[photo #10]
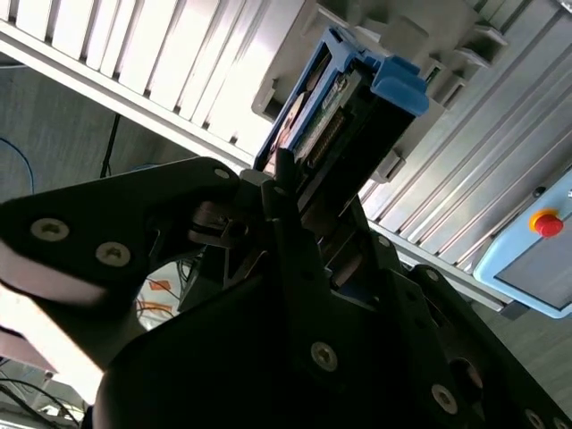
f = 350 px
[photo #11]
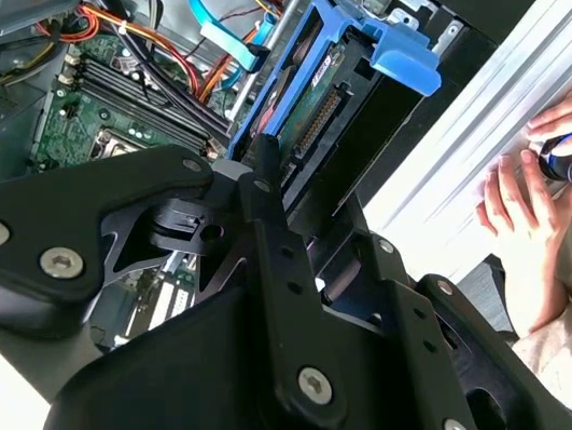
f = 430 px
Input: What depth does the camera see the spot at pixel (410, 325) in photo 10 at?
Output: The distance between the lens and the spot at pixel (410, 325) in photo 10 is 8.5 centimeters.
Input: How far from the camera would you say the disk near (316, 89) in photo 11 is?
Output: The distance from the camera to the disk near (316, 89) in photo 11 is 13.8 centimeters.
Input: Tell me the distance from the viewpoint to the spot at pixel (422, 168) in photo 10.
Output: The distance from the camera to the spot at pixel (422, 168) in photo 10 is 47.9 centimeters.
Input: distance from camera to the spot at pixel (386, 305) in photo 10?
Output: The estimated depth of the spot at pixel (386, 305) in photo 10 from the camera is 9.4 centimeters.
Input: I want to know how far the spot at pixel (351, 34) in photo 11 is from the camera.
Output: The spot at pixel (351, 34) in photo 11 has a depth from the camera of 12.9 centimeters.
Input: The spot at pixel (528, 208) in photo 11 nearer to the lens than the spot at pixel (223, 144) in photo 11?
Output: No
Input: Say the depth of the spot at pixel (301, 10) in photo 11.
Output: The spot at pixel (301, 10) in photo 11 sits 23.7 centimeters from the camera.
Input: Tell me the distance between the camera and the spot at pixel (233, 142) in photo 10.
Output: Along the camera's viewing axis, the spot at pixel (233, 142) in photo 10 is 47.0 centimeters out.
